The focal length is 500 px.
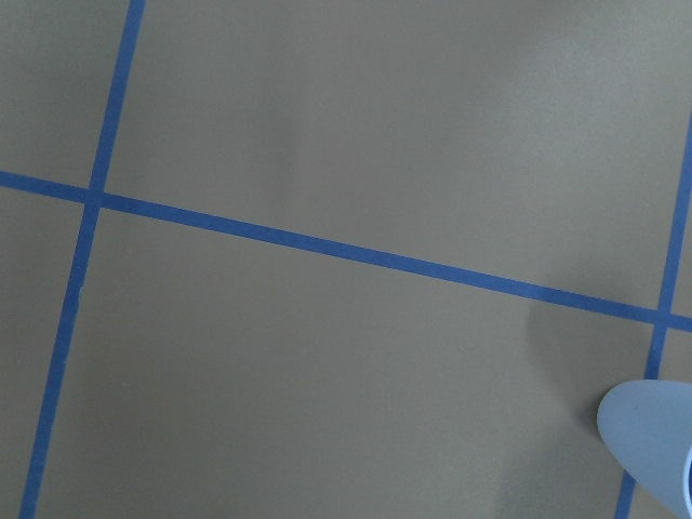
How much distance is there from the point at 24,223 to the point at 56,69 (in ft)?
0.346

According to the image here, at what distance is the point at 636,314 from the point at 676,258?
49mm

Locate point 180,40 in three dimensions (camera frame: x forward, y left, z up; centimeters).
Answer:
(34.0, 11.3, 15.0)

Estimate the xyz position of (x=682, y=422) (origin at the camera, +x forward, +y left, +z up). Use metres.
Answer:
(0.269, -0.181, -0.086)

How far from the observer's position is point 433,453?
0.346m

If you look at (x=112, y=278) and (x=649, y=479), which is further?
(x=112, y=278)

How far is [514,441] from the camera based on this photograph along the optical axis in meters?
0.349

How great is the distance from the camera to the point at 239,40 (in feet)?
1.122

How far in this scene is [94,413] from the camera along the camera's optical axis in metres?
0.336

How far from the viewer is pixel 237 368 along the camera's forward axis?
0.340 m

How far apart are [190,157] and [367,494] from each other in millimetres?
259

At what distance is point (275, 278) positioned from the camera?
342 millimetres

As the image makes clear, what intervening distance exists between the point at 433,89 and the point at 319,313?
0.173 m

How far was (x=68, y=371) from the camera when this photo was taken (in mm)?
335

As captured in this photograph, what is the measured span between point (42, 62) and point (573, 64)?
36.4 centimetres

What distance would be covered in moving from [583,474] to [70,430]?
35.2 cm

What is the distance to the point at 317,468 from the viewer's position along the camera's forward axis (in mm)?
342

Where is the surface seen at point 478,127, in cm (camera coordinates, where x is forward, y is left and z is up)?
(34.9, -9.2, 9.4)

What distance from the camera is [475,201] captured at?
34.9 cm

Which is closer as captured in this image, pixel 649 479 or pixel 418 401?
pixel 649 479
